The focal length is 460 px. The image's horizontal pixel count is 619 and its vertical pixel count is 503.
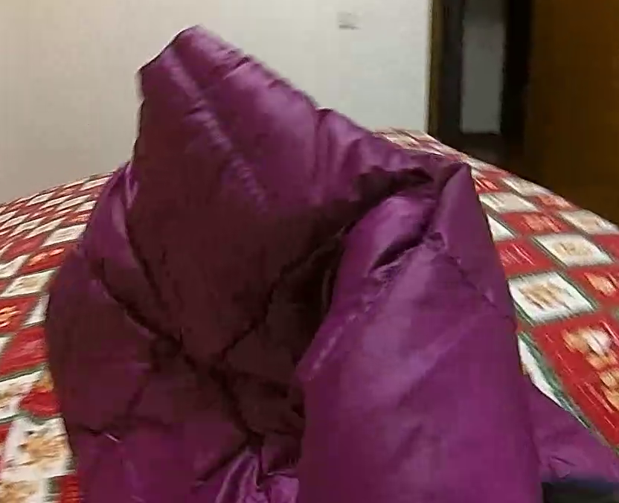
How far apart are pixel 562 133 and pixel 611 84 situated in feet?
1.744

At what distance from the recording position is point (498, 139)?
4116 millimetres

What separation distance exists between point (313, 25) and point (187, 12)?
24.91 inches

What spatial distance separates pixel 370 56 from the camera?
7.293ft

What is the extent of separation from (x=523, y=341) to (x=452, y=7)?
4100 mm

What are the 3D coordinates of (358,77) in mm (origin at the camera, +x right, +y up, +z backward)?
(215, 903, -2256)

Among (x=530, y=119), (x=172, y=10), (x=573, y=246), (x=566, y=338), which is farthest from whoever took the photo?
(x=530, y=119)

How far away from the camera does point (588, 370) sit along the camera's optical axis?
0.997 feet

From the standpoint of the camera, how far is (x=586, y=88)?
2.135 m

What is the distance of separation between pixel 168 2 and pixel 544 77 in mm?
2219

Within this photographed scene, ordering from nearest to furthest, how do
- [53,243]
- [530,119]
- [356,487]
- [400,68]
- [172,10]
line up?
[356,487] < [53,243] < [172,10] < [400,68] < [530,119]

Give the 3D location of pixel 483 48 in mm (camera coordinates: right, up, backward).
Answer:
(1519, 1991, -3849)

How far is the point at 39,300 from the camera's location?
0.569 metres

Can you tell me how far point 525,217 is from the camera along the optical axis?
0.606 metres

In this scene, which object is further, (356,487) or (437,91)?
(437,91)

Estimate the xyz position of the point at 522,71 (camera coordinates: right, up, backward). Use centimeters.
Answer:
(187.4, 176.2, -374.0)

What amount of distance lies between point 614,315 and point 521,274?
0.117 m

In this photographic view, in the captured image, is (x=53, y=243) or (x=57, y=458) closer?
(x=57, y=458)

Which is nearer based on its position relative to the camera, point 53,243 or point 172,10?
point 53,243

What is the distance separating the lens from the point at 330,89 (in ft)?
7.390

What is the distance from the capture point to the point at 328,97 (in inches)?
88.98

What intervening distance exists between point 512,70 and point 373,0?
2426 mm

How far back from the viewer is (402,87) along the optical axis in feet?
7.585
